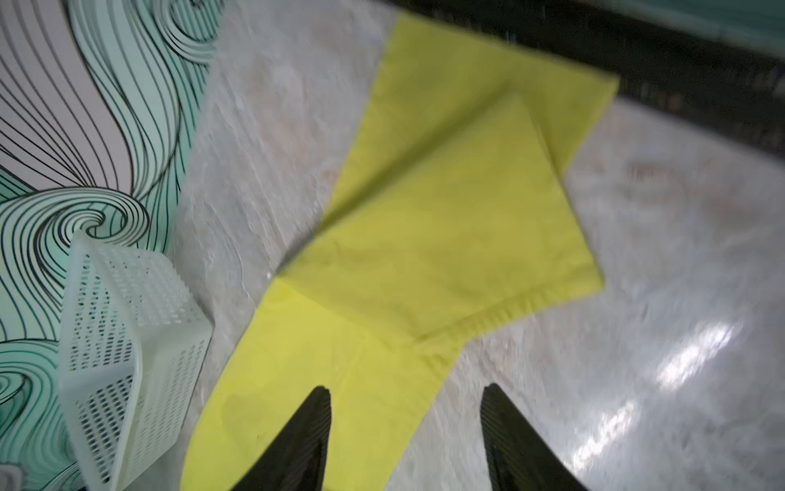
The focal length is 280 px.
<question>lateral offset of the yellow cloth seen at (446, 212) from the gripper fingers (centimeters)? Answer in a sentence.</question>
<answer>The side-to-side move that centers the gripper on the yellow cloth seen at (446, 212) is 4 cm to the right.</answer>
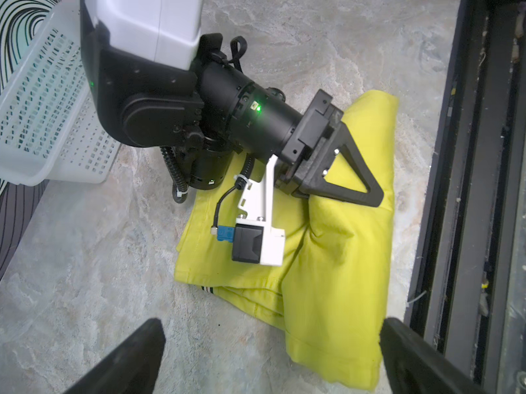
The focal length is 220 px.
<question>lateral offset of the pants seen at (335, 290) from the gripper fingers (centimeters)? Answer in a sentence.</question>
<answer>The side-to-side move that centers the gripper on the pants seen at (335, 290) is 5 cm to the right.</answer>
